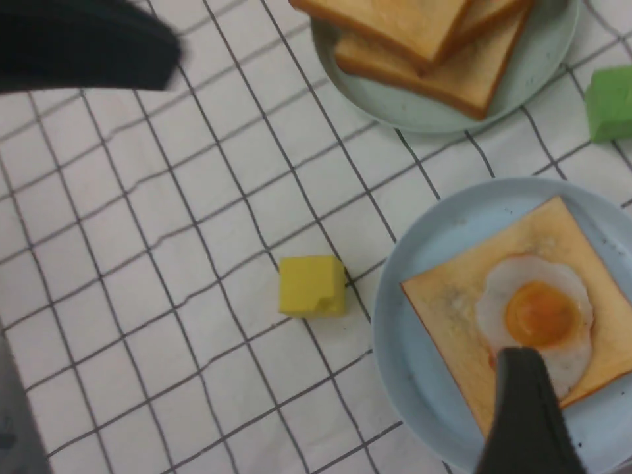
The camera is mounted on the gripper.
Query: With the light blue plate located at column 614, row 420 as the goal, is the required motion of the grey plate located at column 394, row 106 to the left or to the right in the image?
Result: right
Query: Which horizontal direction does the yellow block located at column 313, row 278 take toward the green block located at column 623, row 101 in this image, right or left?
Result: right
Query: The grey plate located at column 394, row 106 is the goal: which vertical direction on screen gets the light blue plate located at column 614, row 420 there?
Result: up
Query: Would you say the yellow block located at column 313, row 278 is narrower than 4 inches?
Result: Yes.
Query: For reaching the green block located at column 623, row 101, does the light blue plate located at column 614, row 420 go up or down in the picture?
Result: up
